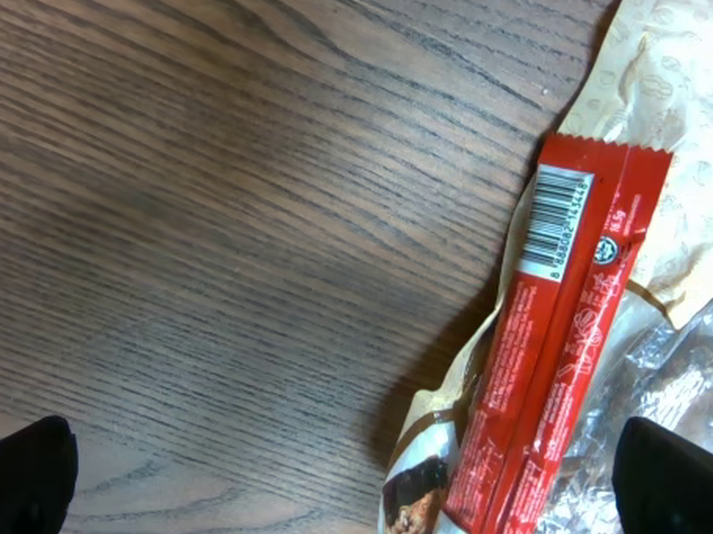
> I want to know how far pixel (651, 80) is from the camera.
5.7 inches
> For pixel (381, 86) and pixel (607, 517), whose distance to the camera is larger?
pixel (381, 86)
> From this vantage point, how far off is pixel (94, 22)?
5.5 inches
